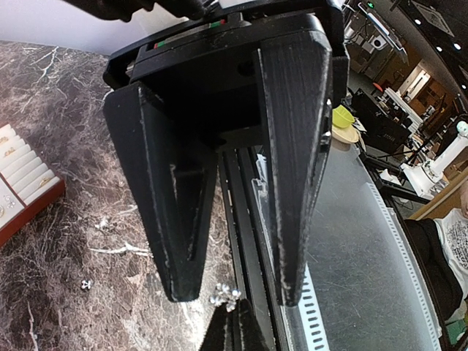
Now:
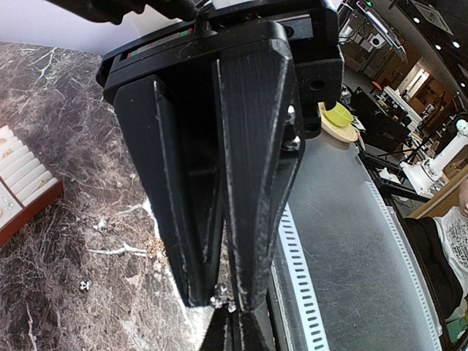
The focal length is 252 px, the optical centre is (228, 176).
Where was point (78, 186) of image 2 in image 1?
[80, 185]
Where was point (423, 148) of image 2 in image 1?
[423, 150]
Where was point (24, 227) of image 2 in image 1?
[26, 225]
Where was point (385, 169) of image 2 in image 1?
[385, 170]
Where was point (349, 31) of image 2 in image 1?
[351, 32]
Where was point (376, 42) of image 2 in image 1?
[378, 44]
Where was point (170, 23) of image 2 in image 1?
[177, 22]
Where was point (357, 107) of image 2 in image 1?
[358, 109]
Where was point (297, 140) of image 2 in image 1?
moved
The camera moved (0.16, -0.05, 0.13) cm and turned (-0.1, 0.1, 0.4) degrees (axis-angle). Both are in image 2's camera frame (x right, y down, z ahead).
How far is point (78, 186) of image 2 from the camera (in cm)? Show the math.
Same point in image 1: (80, 185)
Lens distortion: too large to triangulate
Depth by eye ≈ 29.1 cm
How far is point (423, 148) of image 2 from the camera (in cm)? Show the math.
Same point in image 1: (423, 150)
Lens distortion: too large to triangulate
Depth by eye ≈ 383.1 cm
